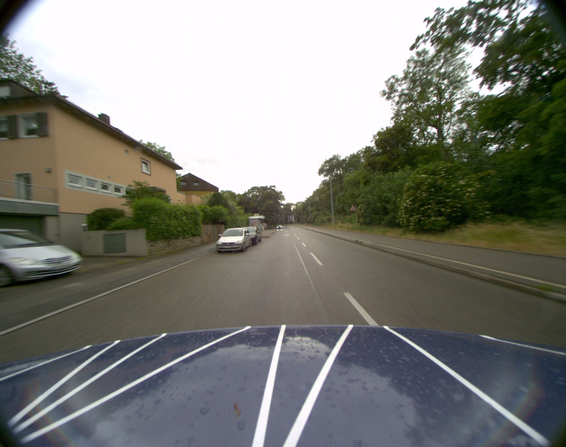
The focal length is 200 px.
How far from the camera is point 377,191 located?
69.2ft

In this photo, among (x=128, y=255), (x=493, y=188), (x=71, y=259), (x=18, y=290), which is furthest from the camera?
(x=493, y=188)

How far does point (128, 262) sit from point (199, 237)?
22.8 ft

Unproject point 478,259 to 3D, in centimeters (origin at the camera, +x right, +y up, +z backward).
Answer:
(663, -115, -679)

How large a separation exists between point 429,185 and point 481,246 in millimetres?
5877

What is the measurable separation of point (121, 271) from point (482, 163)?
31.2 metres

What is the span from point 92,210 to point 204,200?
52.5ft

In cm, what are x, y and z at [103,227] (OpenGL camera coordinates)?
(-998, -13, -1100)

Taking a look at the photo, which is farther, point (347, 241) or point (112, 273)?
point (347, 241)

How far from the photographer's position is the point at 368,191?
24018mm

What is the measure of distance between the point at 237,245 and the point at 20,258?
7445 millimetres

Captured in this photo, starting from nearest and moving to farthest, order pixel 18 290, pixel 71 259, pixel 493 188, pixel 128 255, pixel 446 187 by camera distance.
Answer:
pixel 18 290
pixel 71 259
pixel 128 255
pixel 446 187
pixel 493 188

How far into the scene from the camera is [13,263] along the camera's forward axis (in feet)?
17.5

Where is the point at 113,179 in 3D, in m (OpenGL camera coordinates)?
(-12.41, 3.31, -14.42)

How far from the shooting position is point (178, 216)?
13328 mm

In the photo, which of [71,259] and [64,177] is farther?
[64,177]

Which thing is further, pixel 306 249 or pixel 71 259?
pixel 306 249

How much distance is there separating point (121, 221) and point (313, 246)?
1130 cm

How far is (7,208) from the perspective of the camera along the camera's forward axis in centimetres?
888

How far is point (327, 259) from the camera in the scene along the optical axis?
28.9 ft

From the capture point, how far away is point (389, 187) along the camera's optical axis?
1783 centimetres

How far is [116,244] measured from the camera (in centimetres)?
1089

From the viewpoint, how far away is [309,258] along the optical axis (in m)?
9.41
